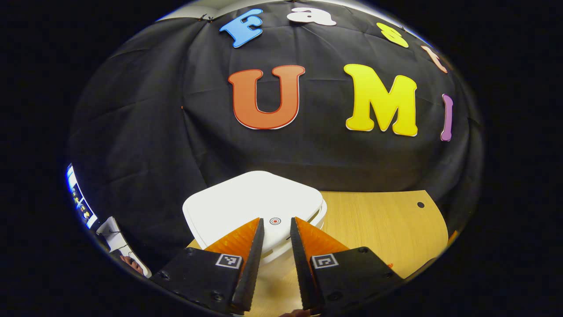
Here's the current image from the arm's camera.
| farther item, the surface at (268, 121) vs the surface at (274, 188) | the surface at (268, 121) |
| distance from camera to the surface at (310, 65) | 0.39 meters |
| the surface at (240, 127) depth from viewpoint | 0.53 meters |
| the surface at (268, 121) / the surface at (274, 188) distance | 0.34 meters |
